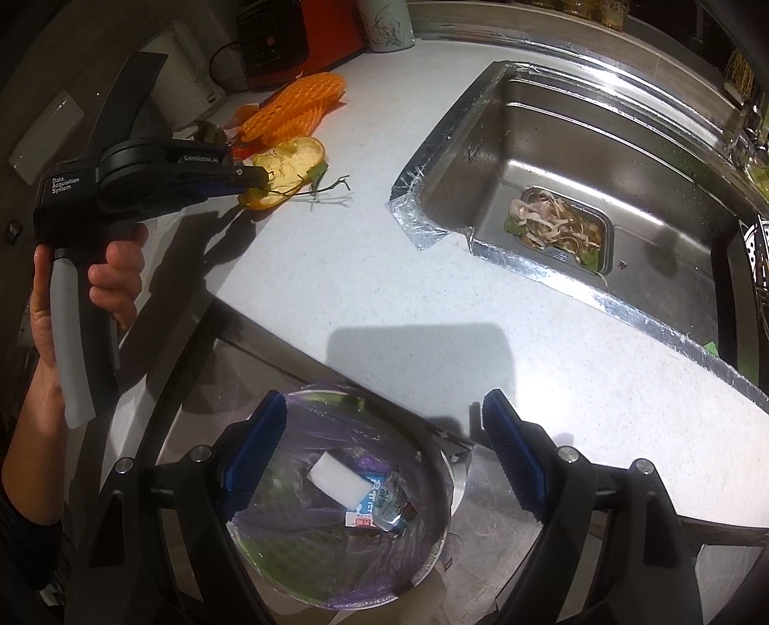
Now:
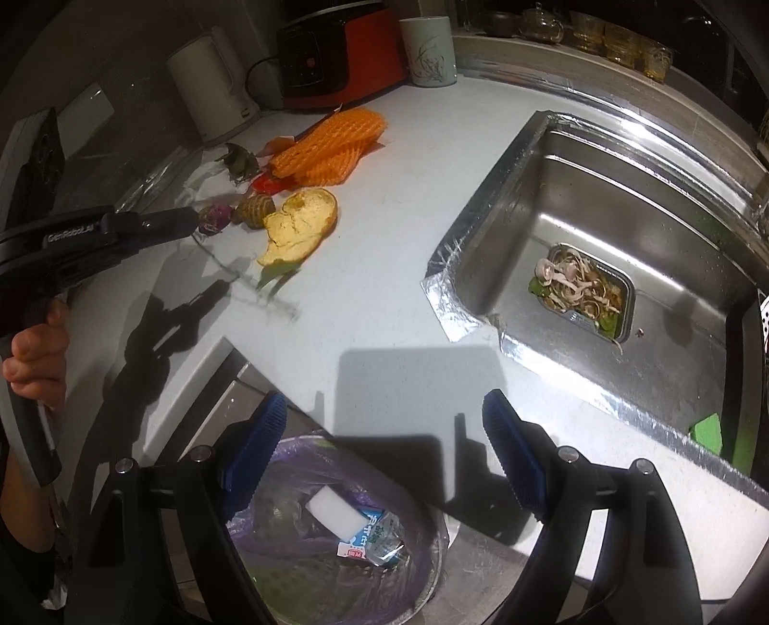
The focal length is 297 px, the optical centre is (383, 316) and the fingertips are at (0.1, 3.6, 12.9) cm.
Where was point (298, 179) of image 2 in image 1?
[266, 141]
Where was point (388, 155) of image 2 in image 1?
[350, 111]
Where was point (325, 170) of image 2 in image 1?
[290, 128]
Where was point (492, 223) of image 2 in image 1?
[455, 157]
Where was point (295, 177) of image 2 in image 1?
[263, 139]
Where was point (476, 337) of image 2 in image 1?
[445, 243]
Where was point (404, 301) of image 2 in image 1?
[371, 223]
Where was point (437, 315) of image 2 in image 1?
[404, 229]
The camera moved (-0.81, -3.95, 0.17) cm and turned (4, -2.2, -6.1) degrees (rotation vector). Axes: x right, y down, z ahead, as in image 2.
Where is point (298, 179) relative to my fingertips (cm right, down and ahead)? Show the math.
Match in image 1: (266, 141)
Lens distortion: too large to triangulate
Depth ≈ 28.0 cm
Right of the camera ≈ -9.0 cm
Down from the camera ≈ -14.4 cm
From the fingertips = (right, down, depth) − fingertips = (-9.0, -14.4, 28.0) − (0.1, 3.6, 12.9) = (-9.1, -18.0, 15.1) cm
Would the fingertips close on that exact spot? no
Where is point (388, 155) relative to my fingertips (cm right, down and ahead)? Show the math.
Match in image 1: (350, 111)
Lens distortion: too large to triangulate
Depth ≈ 29.0 cm
Right of the camera ≈ 0.5 cm
Down from the camera ≈ -17.6 cm
From the fingertips = (right, down, depth) − fingertips = (0.5, -17.6, 29.0) − (0.1, 3.6, 12.9) = (0.4, -21.2, 16.1) cm
Would the fingertips close on that exact spot? no
